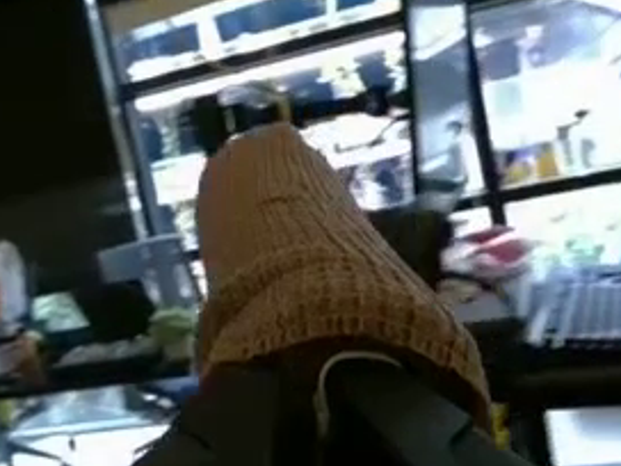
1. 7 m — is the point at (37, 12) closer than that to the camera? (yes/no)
yes
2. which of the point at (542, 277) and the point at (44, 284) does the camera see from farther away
the point at (44, 284)
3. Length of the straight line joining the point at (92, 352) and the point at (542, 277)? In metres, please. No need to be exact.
~1.4 m
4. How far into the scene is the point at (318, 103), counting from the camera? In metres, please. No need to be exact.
~1.3 m
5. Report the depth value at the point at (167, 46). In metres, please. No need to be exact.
~3.5 m
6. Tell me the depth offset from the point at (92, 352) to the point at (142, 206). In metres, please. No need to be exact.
~1.3 m
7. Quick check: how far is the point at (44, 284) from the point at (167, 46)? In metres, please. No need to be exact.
~1.3 m
